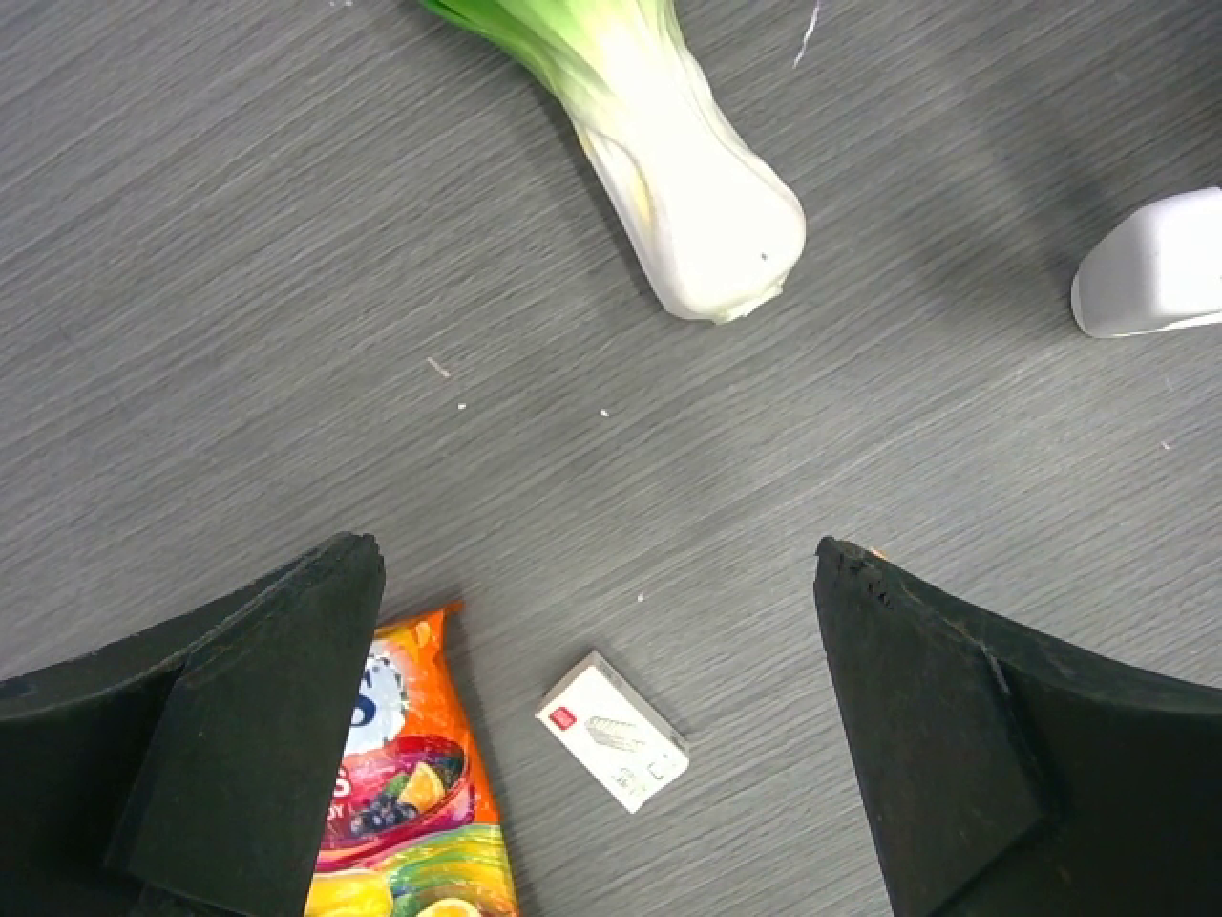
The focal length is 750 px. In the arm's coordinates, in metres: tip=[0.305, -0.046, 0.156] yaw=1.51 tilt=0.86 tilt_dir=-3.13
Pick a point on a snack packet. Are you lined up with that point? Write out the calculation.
Snack packet: pixel (413, 845)
Where the gripper would land, going straight down: (632, 504)
Offset right in the image ≈ -0.080 m
Offset up in the image ≈ -0.126 m
Image right, in the arm's axes = (cos(yaw), sin(yaw)) = (cos(1.51), sin(1.51)) = (0.061, 0.998)
Image up, in the arm's axes = (-sin(yaw), cos(yaw)) = (-0.998, 0.061)
Move = offset right × image right + offset up × image up = -0.080 × (0.061, 0.998) + (-0.126) × (-0.998, 0.061) = (0.121, -0.088) m
Goal = tip + move = (0.305, -0.046) + (0.121, -0.088) = (0.426, -0.134) m
Length of the move = √(0.121² + (-0.088)²) = 0.150 m
Lined up (within 0.02 m)? 0.150 ≥ 0.02, so no
